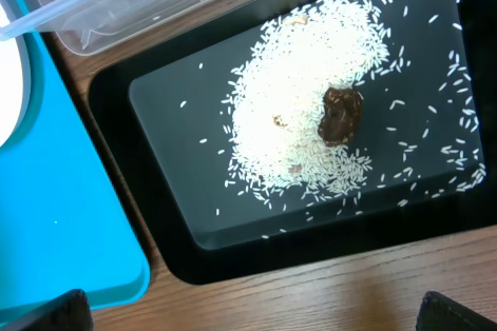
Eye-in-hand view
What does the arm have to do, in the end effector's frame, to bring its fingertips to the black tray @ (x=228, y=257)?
left: 0.023 m, down: 0.121 m and forward: 0.187 m
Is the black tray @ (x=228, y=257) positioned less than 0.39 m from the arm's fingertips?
yes
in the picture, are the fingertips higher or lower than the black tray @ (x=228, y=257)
lower
